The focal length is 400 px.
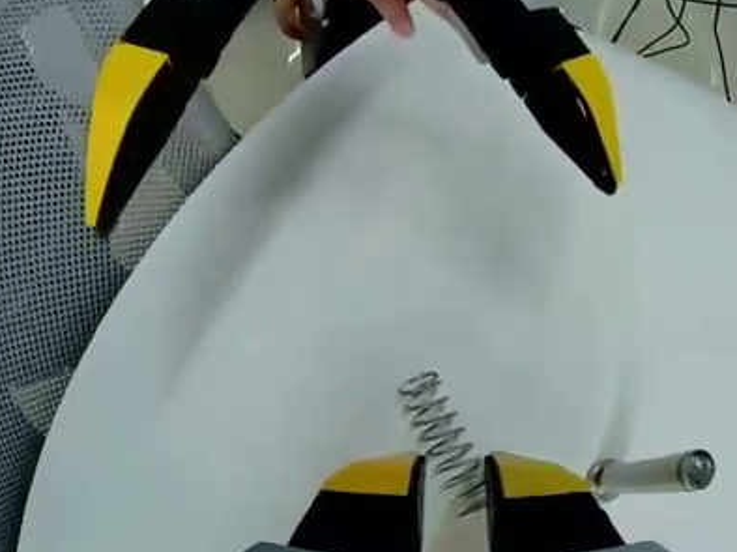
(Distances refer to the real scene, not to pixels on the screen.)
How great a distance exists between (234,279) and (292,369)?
0.049 meters

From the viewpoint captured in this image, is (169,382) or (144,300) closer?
(169,382)

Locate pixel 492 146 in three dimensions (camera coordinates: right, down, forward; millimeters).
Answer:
(66, -72, 203)

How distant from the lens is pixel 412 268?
0.534 ft

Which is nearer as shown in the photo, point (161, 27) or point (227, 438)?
point (161, 27)

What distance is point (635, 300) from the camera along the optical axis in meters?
0.149

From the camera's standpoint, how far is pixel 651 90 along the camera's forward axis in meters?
0.252

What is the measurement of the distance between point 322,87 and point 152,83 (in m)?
0.180

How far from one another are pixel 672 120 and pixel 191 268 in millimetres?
344

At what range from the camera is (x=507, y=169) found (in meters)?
0.193

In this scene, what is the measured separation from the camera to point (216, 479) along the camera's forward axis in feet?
0.397

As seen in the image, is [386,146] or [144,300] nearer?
[144,300]

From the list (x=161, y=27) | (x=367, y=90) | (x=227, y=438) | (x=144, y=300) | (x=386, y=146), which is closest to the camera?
(x=161, y=27)

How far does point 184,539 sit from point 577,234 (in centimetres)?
21.2

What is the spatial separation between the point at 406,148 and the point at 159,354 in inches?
6.14

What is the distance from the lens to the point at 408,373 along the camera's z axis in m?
0.139

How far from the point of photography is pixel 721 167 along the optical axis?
0.660ft

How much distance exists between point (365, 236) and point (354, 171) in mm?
43

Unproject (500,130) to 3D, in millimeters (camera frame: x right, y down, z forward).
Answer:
(74, -87, 212)

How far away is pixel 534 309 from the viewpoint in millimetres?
150

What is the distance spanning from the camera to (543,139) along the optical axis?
208 millimetres

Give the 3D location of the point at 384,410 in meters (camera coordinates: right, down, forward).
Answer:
(0.005, 0.047, 0.132)

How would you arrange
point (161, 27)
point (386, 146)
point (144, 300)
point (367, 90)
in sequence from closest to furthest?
point (161, 27), point (144, 300), point (386, 146), point (367, 90)
